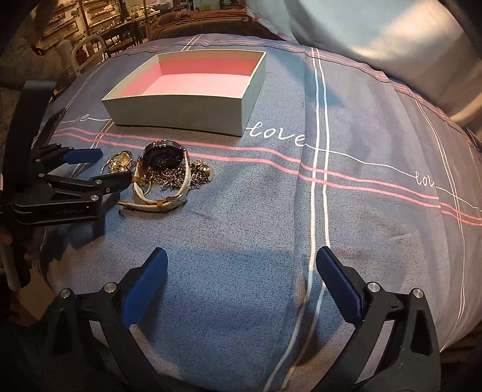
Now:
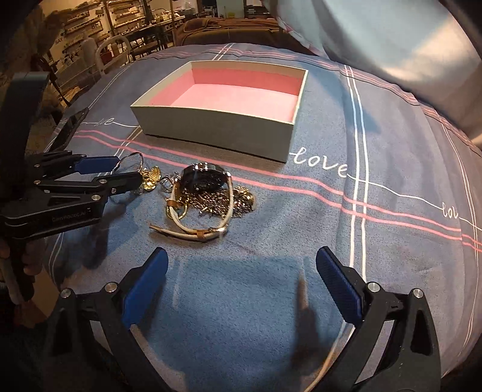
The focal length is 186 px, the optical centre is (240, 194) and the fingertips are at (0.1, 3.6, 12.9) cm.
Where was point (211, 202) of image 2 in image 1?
[171, 176]
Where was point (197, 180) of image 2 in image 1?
[157, 156]
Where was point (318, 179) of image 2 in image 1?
[273, 148]
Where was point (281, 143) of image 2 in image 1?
[235, 118]
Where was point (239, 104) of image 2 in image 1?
[201, 88]
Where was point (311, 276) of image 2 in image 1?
[268, 239]
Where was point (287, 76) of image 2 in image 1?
[248, 60]
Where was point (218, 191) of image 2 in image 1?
[178, 166]
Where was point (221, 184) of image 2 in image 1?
[180, 160]
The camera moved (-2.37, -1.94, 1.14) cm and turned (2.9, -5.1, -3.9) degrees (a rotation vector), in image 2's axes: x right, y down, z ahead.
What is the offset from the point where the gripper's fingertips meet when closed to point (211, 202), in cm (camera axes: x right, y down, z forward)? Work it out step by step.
In image 1: (171, 176)
Lens distortion: too large to triangulate
Estimated depth ≈ 16.5 cm
Right of the camera = (x - centre x) × depth / focal length = (211 - 240) × 16.5 / 186 = -2.6 cm
Down from the camera = (y - centre y) × depth / focal length = (202 - 194) × 16.5 / 186 = 0.7 cm
Offset = (right, down, depth) - fingertips = (-2.6, 0.7, 16.5) - (0.1, 3.6, 12.9) = (-2.7, -2.9, 3.6) cm
Between the fingers? no
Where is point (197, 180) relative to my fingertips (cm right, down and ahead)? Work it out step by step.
In image 1: (157, 156)
Lens distortion: too large to triangulate
Estimated depth ≈ 15.4 cm
Right of the camera = (x - centre x) × depth / focal length = (197 - 240) × 15.4 / 186 = -3.6 cm
Down from the camera = (y - centre y) × depth / focal length = (180 - 194) × 15.4 / 186 = -1.2 cm
Offset = (right, down, depth) - fingertips = (-3.6, -1.2, 15.4) - (0.1, 3.6, 12.9) = (-3.7, -4.8, 2.5) cm
Between the fingers? no
